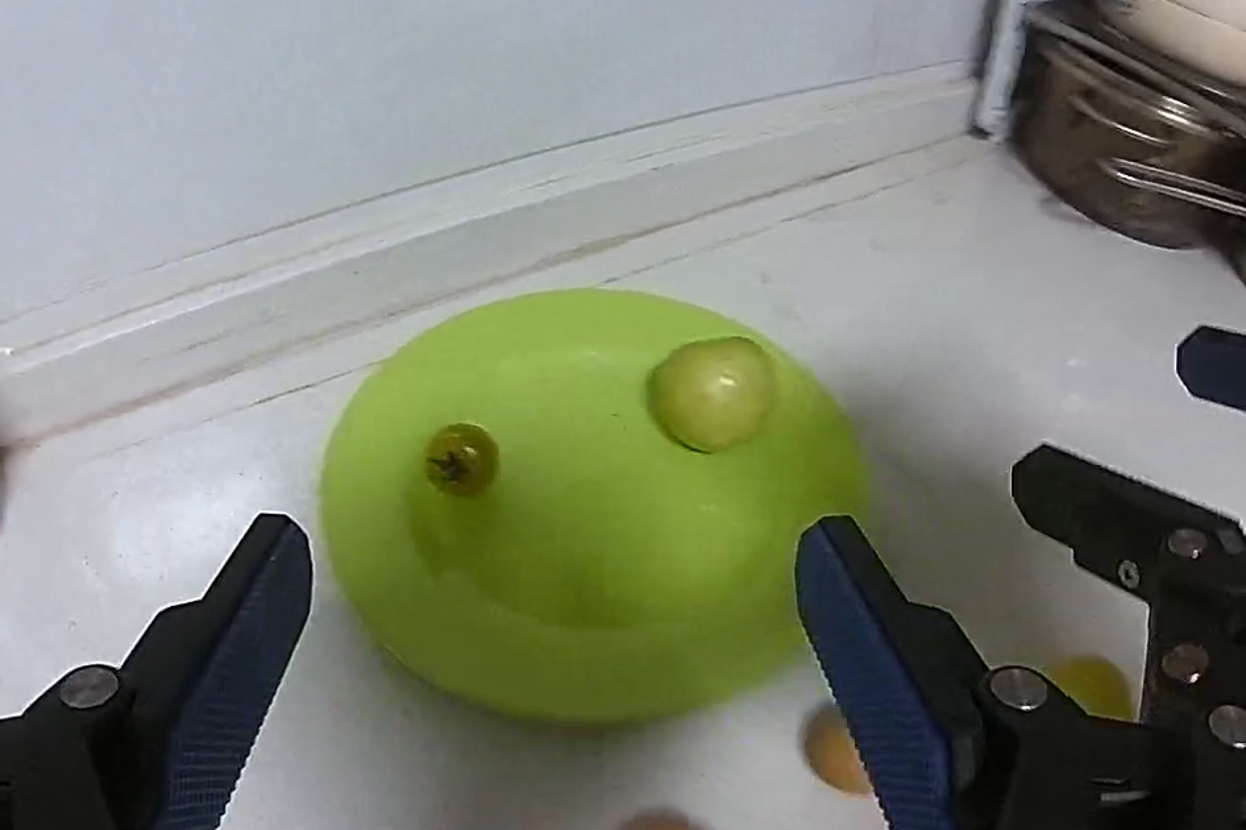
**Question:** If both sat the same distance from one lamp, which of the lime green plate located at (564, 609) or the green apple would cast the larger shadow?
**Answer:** The lime green plate

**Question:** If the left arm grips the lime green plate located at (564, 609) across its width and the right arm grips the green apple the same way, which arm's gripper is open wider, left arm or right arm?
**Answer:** Left arm

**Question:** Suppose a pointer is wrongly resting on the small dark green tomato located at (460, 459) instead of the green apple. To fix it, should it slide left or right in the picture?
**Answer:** Right

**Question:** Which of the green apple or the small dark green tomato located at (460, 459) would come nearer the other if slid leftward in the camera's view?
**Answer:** The green apple

